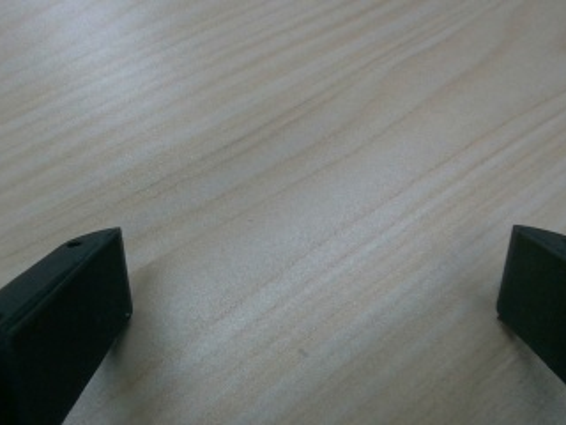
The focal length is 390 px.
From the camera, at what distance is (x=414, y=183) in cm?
11.9

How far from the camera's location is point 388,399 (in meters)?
0.093

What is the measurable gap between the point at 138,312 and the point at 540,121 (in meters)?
0.142

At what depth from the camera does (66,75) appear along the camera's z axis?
0.451 feet

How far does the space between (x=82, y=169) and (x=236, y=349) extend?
0.074 metres

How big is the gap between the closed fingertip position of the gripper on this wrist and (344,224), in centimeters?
0.9

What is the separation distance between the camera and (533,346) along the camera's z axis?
7.9cm

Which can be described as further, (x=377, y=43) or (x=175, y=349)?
(x=377, y=43)

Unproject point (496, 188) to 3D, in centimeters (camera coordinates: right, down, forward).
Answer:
(6.6, -0.7, 11.9)

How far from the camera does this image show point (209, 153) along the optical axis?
0.124 m

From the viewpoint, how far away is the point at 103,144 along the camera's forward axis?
0.125m

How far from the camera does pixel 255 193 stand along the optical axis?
117 millimetres

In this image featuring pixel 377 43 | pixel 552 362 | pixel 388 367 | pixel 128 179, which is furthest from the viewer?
pixel 377 43

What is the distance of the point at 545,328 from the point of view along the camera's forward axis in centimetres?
7.6

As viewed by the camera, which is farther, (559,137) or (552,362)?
(559,137)

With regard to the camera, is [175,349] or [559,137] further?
[559,137]

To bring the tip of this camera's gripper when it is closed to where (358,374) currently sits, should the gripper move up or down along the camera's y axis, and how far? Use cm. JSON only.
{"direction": "down", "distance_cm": 3.3}

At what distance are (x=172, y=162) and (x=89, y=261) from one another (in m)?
0.057

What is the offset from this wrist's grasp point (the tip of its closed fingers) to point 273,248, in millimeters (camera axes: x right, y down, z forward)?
(-12, 3, -4)

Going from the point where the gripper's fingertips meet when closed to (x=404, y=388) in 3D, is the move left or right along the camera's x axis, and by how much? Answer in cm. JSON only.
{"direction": "right", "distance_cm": 2.0}

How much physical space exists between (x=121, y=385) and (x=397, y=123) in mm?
113

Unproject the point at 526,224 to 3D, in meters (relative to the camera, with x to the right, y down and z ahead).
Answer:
(0.072, 0.003, 0.114)

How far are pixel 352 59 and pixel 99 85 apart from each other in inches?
3.62

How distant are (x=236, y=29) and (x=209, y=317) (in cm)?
11.0

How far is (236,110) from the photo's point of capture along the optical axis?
0.431 ft

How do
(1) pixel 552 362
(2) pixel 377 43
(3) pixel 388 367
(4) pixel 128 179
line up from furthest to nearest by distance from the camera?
(2) pixel 377 43 > (4) pixel 128 179 > (3) pixel 388 367 > (1) pixel 552 362

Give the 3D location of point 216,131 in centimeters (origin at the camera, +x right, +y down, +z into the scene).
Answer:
(-2.2, -2.7, 12.7)
